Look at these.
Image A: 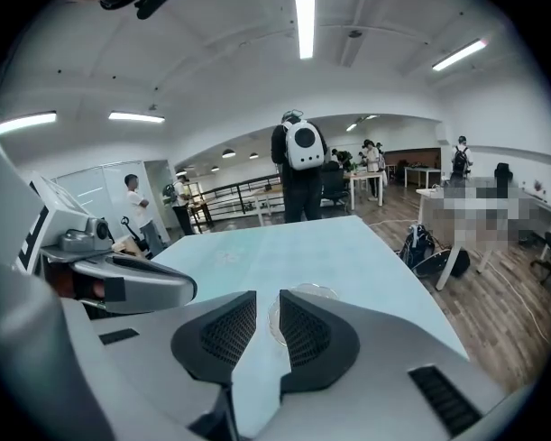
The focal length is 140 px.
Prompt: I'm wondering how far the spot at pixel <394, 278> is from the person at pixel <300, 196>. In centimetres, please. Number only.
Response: 107.9

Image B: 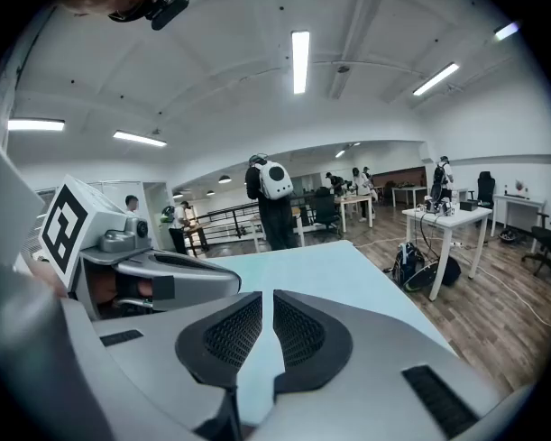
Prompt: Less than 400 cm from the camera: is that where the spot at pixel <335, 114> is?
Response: Yep

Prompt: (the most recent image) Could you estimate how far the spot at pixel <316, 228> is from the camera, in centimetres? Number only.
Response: 336.9

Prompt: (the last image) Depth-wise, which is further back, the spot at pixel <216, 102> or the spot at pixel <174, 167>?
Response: spot at pixel <174, 167>

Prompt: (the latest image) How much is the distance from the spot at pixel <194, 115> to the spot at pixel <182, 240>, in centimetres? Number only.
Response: 299.3

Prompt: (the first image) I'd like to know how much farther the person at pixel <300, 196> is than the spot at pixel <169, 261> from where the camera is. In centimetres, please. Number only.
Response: 70.2

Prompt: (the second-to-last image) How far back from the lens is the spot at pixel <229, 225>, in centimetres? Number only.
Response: 316.2

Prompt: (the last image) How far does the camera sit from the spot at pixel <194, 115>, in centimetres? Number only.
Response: 251.2

